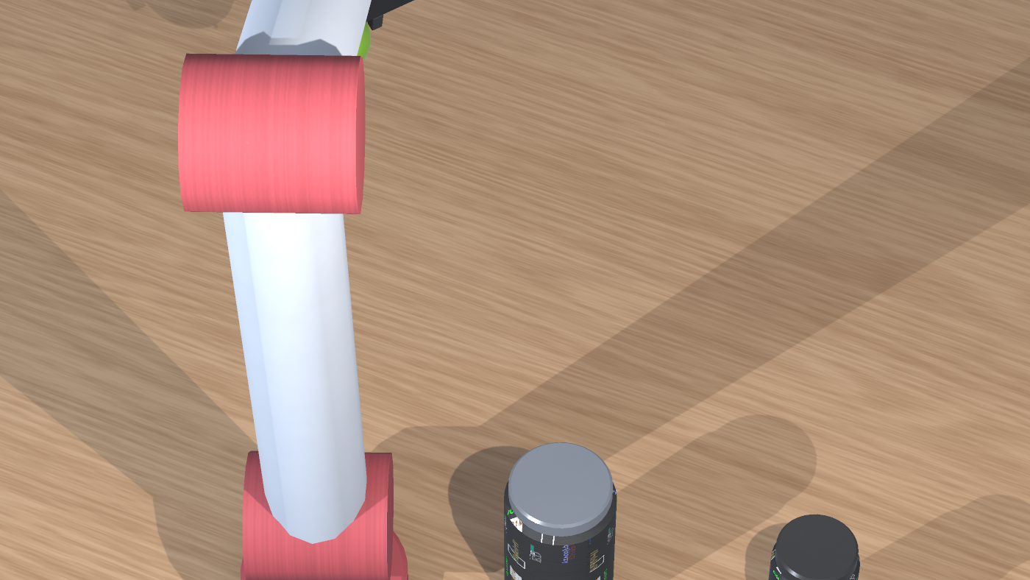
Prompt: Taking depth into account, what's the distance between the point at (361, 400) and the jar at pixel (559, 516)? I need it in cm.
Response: 31

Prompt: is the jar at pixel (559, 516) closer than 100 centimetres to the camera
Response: No

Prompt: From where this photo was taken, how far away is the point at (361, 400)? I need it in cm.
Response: 266

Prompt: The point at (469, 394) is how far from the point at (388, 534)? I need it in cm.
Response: 26

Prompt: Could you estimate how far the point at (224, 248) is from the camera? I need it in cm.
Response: 276

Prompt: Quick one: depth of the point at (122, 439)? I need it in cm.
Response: 263

